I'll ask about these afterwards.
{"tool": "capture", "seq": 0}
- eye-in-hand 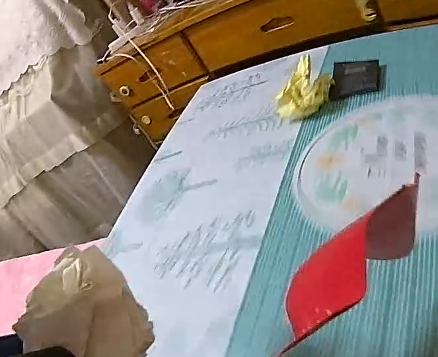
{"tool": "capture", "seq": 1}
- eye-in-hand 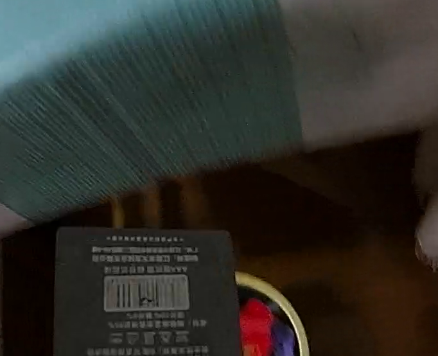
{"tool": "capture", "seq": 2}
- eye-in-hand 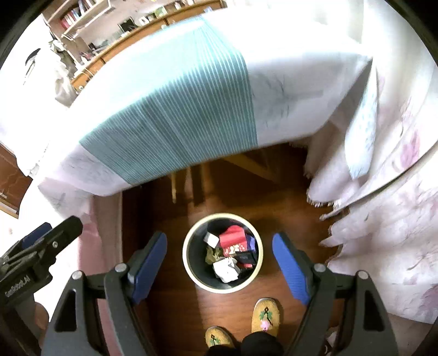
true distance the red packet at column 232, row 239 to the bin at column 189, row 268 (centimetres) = 17.3
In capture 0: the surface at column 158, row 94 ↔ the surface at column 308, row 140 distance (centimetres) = 86.8
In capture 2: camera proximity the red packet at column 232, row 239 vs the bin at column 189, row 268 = bin
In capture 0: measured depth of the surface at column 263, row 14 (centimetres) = 95.1
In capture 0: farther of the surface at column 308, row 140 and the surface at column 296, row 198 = surface at column 308, row 140
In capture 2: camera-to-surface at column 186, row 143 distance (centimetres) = 21.5
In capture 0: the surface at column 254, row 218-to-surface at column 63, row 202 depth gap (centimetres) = 123.7
